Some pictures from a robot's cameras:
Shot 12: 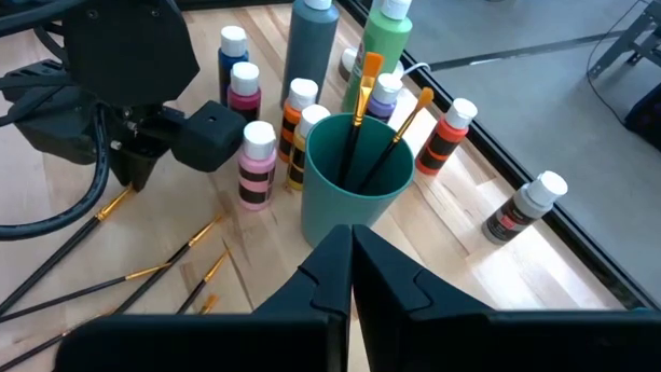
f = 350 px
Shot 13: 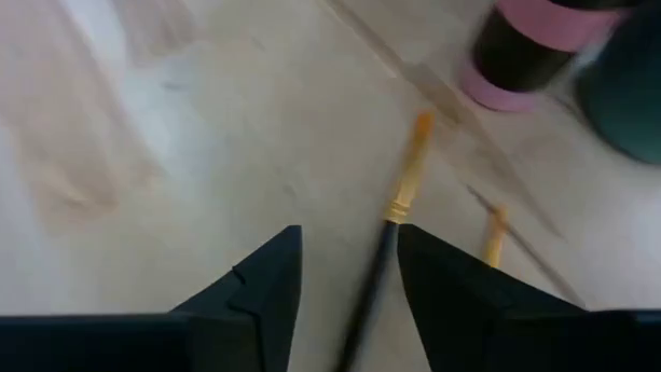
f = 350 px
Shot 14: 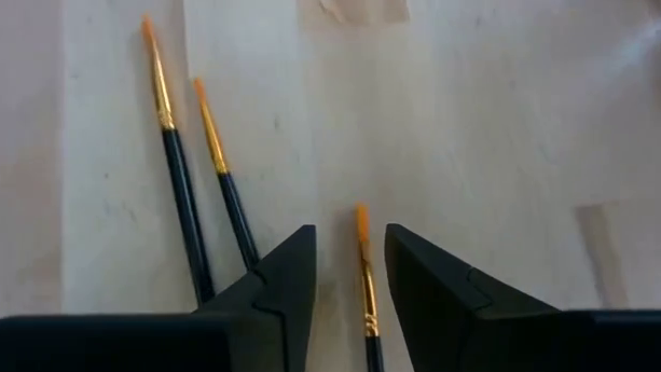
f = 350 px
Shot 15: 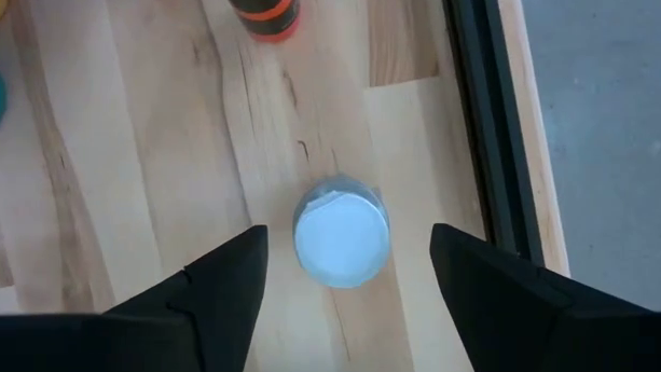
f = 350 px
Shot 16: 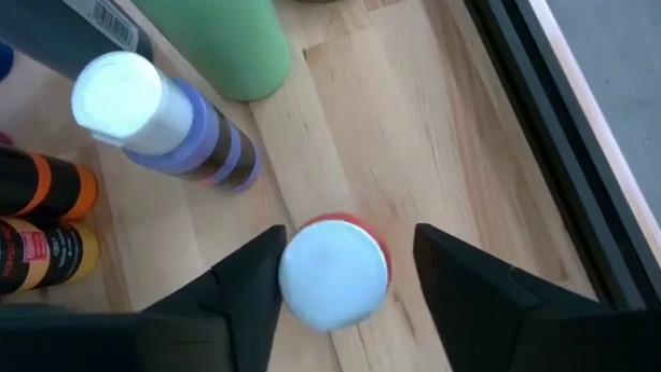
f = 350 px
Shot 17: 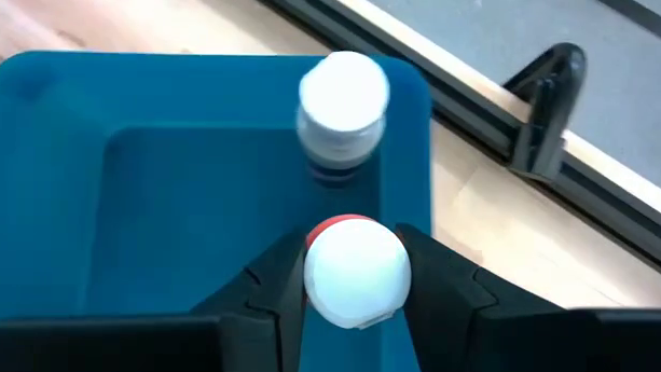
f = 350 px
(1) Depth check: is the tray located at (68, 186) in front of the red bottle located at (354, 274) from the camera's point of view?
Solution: no
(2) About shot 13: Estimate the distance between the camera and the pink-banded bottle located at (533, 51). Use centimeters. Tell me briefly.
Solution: Approximately 10.8 cm.
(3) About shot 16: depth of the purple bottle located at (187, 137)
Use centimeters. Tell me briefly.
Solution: Estimated at 11.5 cm.
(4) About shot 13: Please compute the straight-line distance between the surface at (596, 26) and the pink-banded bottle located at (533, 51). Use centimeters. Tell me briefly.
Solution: Roughly 1.6 cm.
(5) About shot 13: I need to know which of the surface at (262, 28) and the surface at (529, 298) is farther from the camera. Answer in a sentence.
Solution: The surface at (262, 28) is further.
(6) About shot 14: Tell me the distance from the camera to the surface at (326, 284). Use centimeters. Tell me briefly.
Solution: Looks like 11.7 cm.
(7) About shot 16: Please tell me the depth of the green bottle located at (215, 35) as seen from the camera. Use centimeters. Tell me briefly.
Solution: Close to 13.3 cm.
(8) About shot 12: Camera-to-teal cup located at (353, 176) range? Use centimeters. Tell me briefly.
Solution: Around 32.6 cm.
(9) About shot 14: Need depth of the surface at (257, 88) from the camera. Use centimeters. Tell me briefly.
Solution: Around 12.9 cm.
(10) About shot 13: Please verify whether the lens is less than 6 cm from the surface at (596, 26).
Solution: no
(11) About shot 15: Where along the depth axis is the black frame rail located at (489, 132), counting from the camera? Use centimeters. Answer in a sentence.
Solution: It's 17.6 cm away.
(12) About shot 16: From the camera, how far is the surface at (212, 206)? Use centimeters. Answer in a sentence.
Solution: It's 19.1 cm away.
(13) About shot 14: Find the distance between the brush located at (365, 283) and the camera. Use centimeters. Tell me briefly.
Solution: 11.7 cm.
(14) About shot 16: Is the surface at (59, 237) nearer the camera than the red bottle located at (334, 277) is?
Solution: no
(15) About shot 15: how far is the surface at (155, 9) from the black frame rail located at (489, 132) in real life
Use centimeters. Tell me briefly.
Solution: Just about 19.3 cm.
